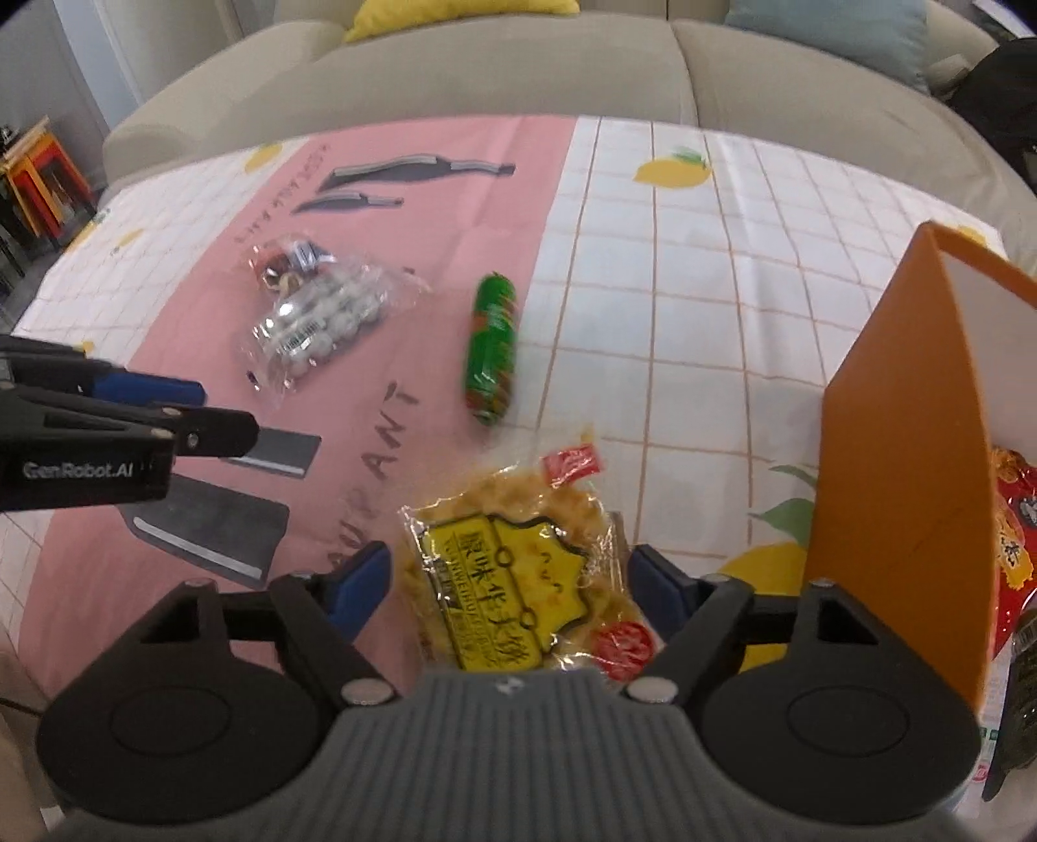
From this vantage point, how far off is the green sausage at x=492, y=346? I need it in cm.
22.1cm, roughly.
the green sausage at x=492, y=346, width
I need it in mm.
It's about 23mm across.
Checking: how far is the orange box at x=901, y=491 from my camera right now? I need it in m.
I'd say 0.111m.
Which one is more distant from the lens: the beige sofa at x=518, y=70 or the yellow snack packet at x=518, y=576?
The beige sofa is farther.
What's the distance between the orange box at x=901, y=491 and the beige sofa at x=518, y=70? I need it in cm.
About 59.4cm.
